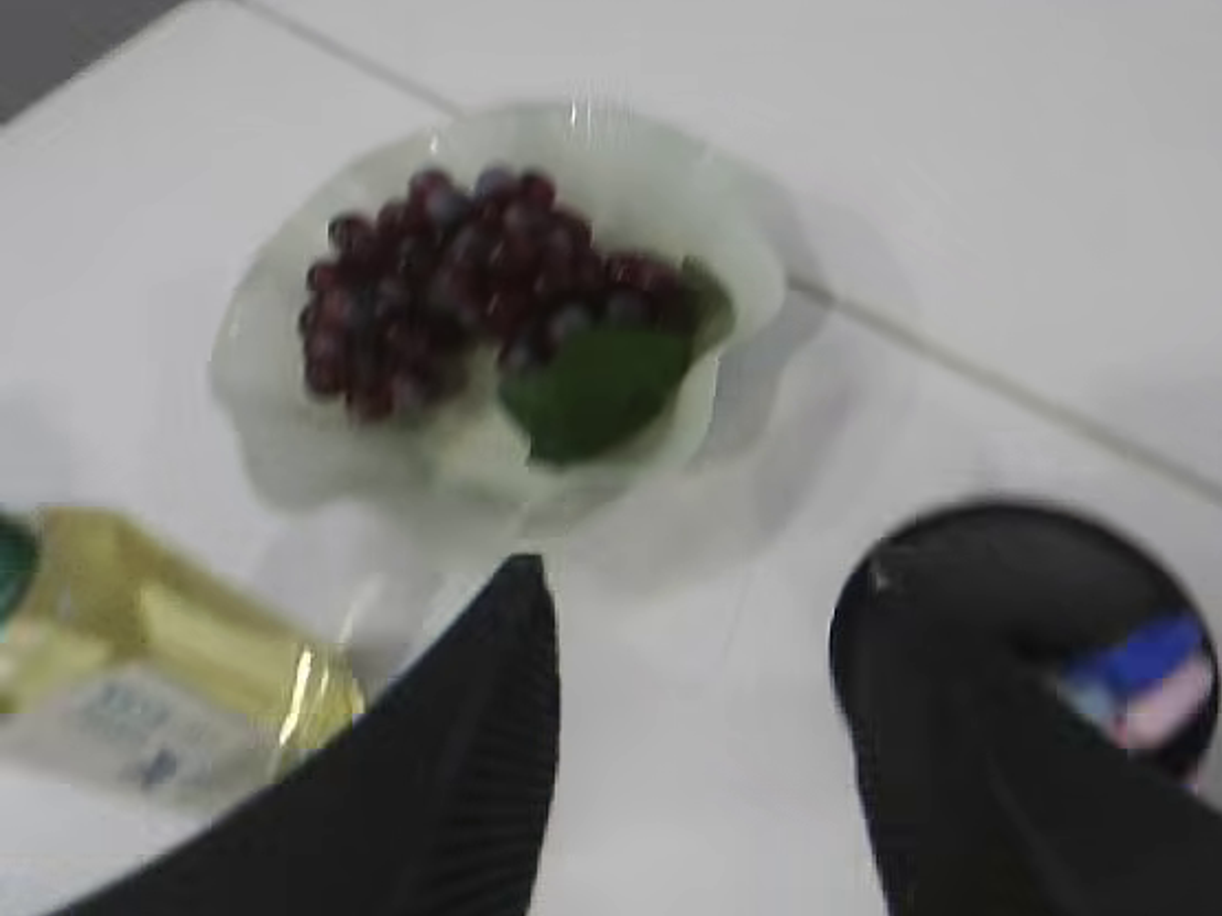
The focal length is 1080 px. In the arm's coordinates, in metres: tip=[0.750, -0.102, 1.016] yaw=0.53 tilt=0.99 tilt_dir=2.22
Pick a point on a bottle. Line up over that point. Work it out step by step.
Bottle: at (155, 683)
Where the gripper would land: (837, 850)
Offset right in the image ≈ -0.164 m
Offset up in the image ≈ 0.035 m
Image right, in the arm's axes = (cos(yaw), sin(yaw)) = (cos(0.53), sin(0.53)) = (0.863, 0.506)
Image up, in the arm's axes = (-sin(yaw), cos(yaw)) = (-0.506, 0.863)
Move = offset right × image right + offset up × image up = -0.164 × (0.863, 0.506) + 0.035 × (-0.506, 0.863) = (-0.159, -0.053) m
Goal = tip + move = (0.750, -0.102) + (-0.159, -0.053) = (0.591, -0.155) m
Distance to move = √((-0.159)² + (-0.053)²) = 0.168 m
Lined up before the move (within 0.02 m)? 0.168 ≥ 0.02, so no
